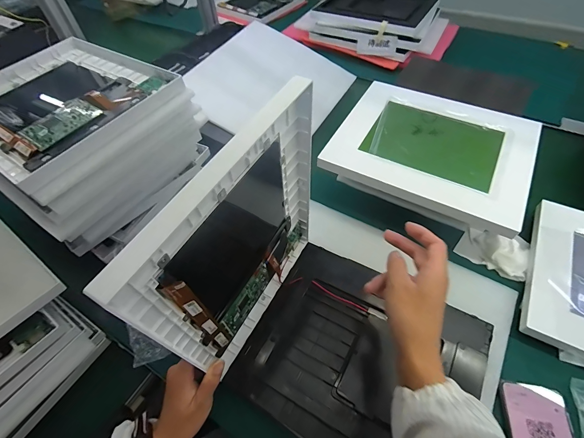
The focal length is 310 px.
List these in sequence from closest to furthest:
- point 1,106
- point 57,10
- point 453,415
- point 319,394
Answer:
point 453,415, point 319,394, point 1,106, point 57,10

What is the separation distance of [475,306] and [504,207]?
0.148 m

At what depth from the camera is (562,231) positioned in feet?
1.630

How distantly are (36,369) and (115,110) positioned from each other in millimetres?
366

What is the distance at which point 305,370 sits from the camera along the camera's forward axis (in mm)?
418

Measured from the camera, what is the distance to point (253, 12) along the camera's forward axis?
3.658ft

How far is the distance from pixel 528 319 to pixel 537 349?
3.8cm

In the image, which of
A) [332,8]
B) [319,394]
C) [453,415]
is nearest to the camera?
[453,415]

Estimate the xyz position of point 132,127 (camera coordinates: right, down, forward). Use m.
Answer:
(-0.220, -0.126, 0.429)

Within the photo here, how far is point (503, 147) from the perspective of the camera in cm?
49.7

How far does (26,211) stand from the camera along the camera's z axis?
443mm

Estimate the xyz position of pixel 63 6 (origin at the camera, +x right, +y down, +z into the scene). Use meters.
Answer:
(-0.480, -0.446, 0.655)

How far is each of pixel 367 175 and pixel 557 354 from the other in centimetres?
34.3

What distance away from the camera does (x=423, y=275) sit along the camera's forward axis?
300mm

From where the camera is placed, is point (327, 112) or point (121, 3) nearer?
point (327, 112)

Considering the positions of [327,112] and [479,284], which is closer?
[479,284]

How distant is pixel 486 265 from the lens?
501 mm

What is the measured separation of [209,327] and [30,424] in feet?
1.064

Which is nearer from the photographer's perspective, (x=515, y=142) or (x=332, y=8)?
(x=515, y=142)

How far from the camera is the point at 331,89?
2.576ft

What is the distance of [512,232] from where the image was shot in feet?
1.380

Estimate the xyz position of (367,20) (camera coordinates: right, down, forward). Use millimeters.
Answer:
(197, -518, 812)

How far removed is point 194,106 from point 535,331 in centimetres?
58.1
